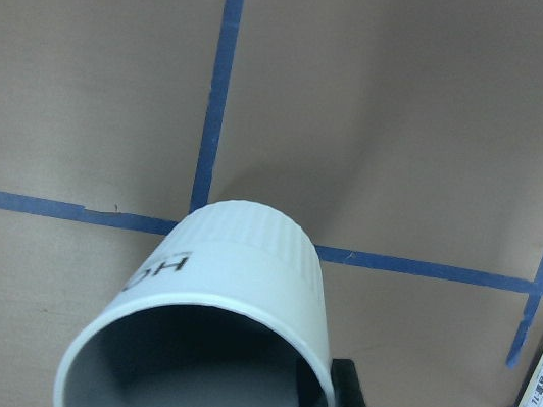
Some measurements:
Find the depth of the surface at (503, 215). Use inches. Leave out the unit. 12.2
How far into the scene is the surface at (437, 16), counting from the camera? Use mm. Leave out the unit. 278
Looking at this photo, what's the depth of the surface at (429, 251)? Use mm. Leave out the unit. 311
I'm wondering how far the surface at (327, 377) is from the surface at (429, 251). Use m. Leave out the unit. 0.199
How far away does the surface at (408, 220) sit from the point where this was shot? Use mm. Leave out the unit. 304
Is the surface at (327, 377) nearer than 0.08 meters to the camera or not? no
